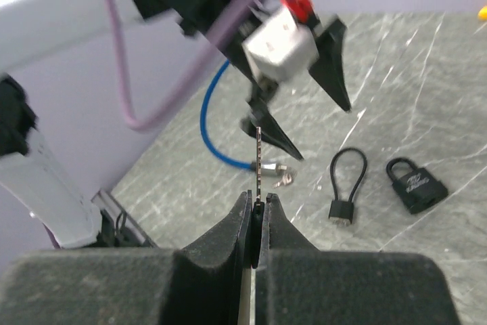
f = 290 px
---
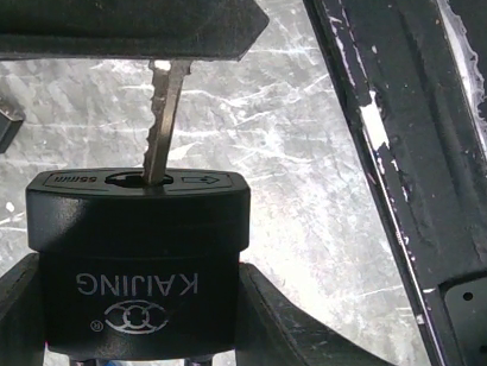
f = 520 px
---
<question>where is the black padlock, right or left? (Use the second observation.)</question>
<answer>Left</answer>
